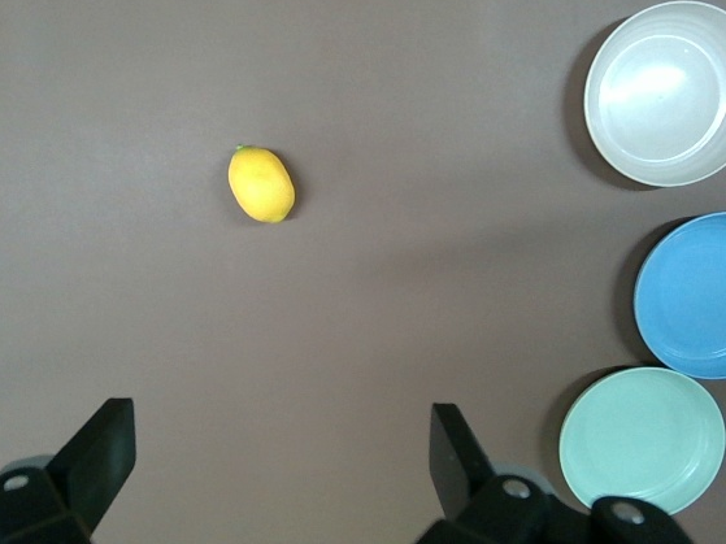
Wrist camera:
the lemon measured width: 5.9 centimetres
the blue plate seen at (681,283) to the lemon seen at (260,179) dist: 50.3 centimetres
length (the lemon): 9.2 centimetres
